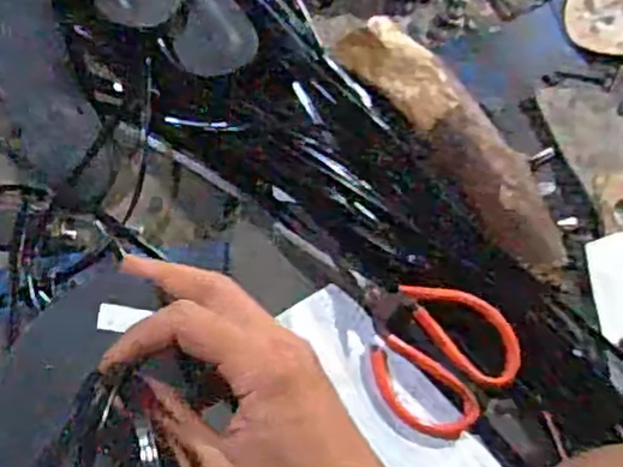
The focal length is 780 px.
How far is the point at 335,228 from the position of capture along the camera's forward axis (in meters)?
0.653

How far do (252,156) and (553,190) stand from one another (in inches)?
10.41

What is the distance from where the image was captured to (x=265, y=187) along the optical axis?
0.656m

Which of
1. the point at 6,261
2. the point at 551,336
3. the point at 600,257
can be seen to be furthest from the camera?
the point at 600,257

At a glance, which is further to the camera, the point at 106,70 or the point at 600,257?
the point at 600,257

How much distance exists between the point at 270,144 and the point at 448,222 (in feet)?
0.511

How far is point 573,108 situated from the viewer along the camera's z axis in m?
0.772

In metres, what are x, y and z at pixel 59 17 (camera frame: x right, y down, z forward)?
(-0.211, -0.182, 0.636)

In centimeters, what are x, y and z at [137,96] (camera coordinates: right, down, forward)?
(-14.4, -11.3, 63.3)

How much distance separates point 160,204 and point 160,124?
0.219 feet

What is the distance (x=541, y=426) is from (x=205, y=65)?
39.2cm

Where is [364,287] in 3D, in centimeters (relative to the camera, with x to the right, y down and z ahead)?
(3.9, 4.4, 64.3)

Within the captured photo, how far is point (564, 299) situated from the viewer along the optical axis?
0.667 metres

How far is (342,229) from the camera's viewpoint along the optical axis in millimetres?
654

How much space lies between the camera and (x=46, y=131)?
0.620 m

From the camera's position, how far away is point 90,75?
0.630 meters

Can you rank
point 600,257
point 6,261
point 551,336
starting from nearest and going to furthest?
point 6,261 < point 551,336 < point 600,257

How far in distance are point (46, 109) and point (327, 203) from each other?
245 millimetres

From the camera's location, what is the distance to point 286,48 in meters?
0.670

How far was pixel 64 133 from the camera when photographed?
621 mm

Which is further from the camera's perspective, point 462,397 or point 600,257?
point 600,257

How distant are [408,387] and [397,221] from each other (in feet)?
0.436
